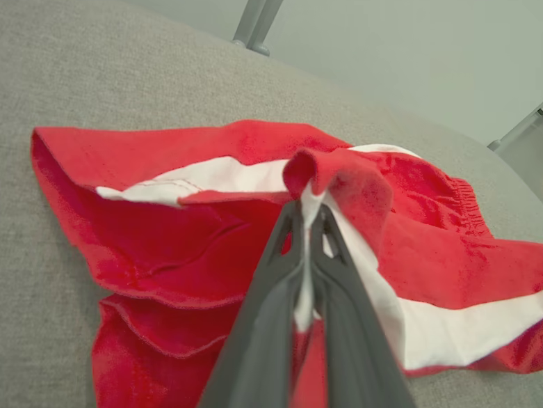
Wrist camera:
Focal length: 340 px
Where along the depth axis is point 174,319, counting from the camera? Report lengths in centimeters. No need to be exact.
14
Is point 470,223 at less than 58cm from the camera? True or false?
True.
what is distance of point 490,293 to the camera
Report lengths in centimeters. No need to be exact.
21
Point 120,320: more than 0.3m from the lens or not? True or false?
False.
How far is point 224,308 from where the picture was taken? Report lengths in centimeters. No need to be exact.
15
